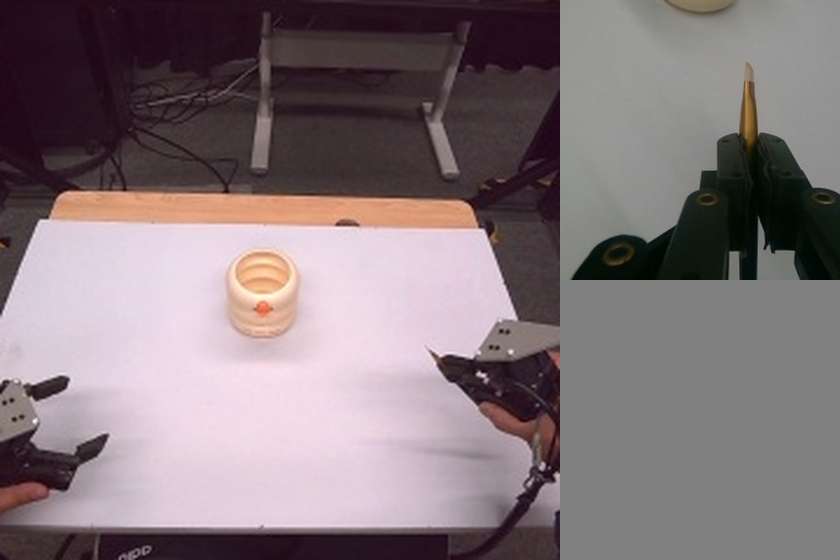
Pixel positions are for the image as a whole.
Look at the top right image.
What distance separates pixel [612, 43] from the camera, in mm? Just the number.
269
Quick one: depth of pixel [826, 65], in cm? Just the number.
28.9
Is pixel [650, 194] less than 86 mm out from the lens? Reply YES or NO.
NO
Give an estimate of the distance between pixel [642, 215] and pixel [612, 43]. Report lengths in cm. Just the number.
17.1
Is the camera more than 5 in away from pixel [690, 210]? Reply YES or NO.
NO
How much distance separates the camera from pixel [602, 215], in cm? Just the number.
19.6
